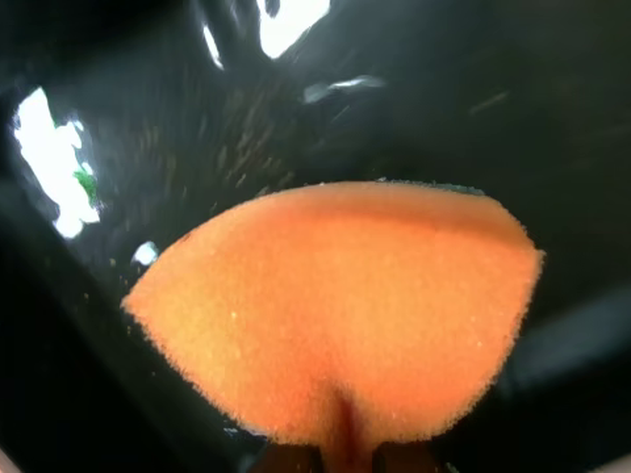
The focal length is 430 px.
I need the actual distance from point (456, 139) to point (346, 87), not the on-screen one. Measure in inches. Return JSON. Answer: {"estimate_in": 1.5}
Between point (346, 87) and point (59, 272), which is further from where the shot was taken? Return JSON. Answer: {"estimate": "point (59, 272)"}
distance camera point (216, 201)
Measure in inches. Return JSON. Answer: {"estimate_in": 5.5}
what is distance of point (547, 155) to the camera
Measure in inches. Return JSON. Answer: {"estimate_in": 5.2}
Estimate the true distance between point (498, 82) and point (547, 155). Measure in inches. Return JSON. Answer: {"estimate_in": 1.1}
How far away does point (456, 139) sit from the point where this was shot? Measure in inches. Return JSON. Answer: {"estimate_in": 5.2}
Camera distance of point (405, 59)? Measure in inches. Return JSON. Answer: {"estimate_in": 5.0}
